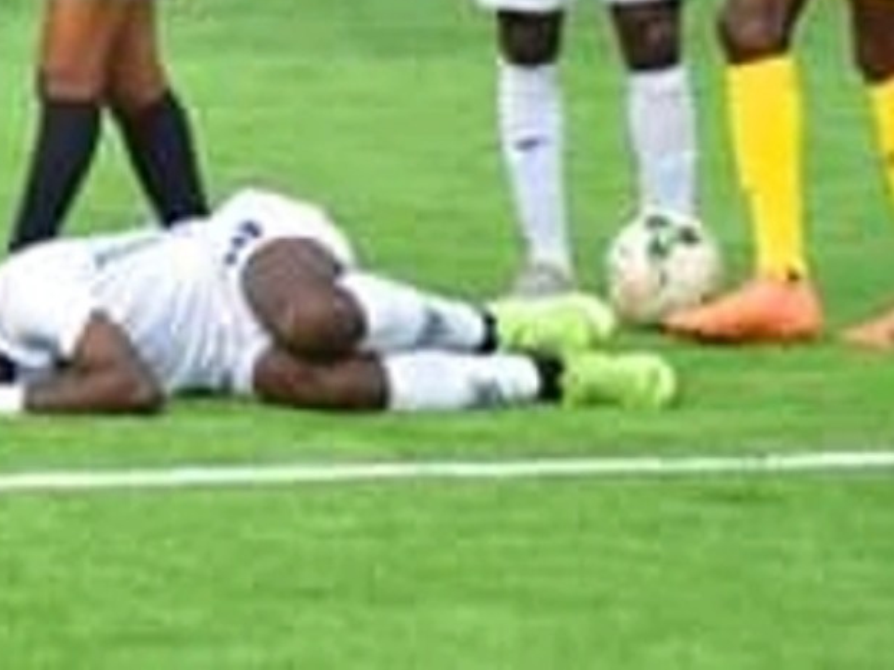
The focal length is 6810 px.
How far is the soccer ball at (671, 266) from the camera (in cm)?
1493.8
